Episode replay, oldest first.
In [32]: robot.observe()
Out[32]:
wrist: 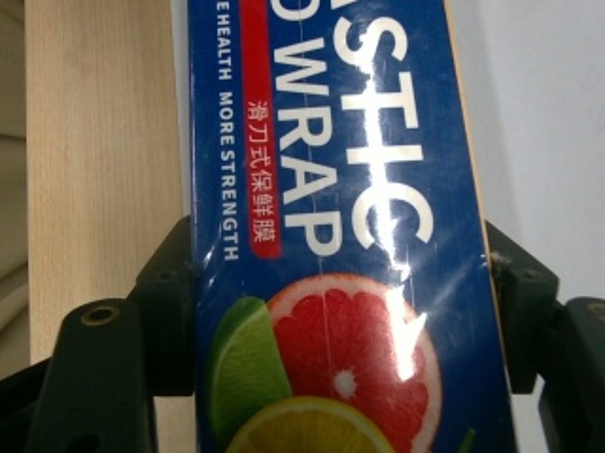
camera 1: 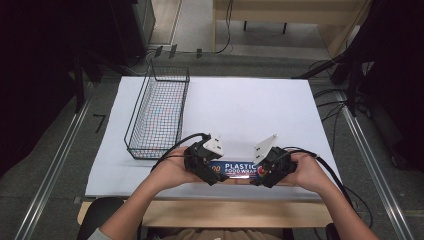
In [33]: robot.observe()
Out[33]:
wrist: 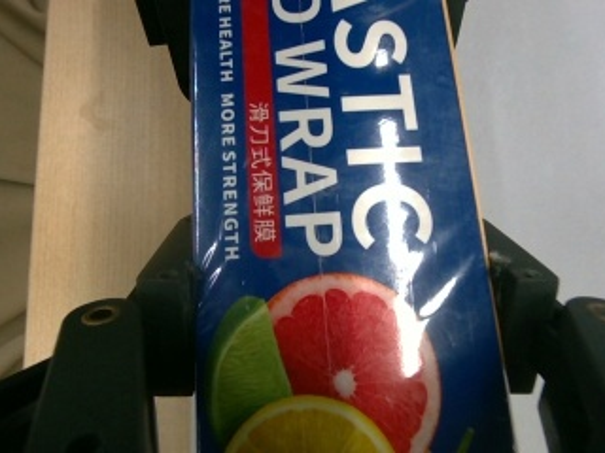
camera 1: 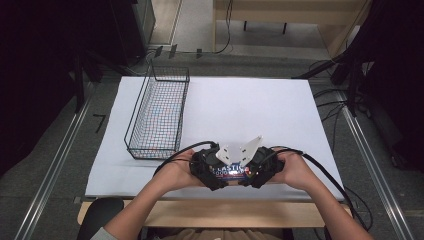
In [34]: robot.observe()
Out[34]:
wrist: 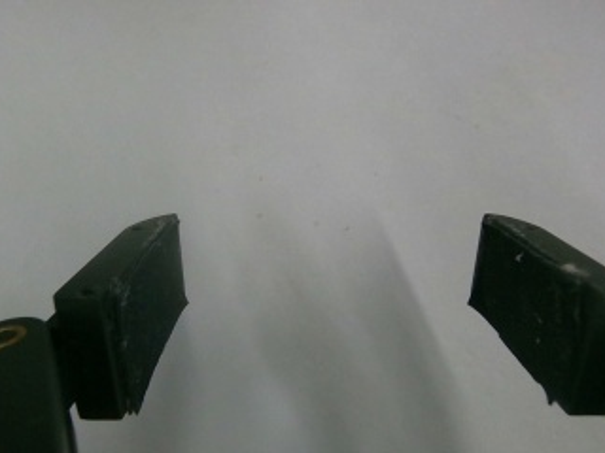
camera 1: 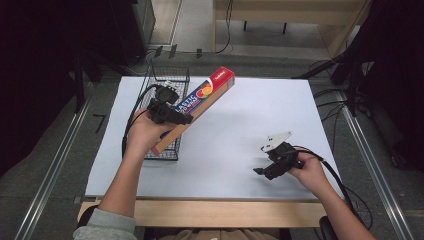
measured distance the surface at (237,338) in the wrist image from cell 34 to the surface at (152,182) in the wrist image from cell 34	60 mm
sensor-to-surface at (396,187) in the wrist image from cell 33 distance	64 mm
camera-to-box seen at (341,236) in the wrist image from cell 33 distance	63 mm
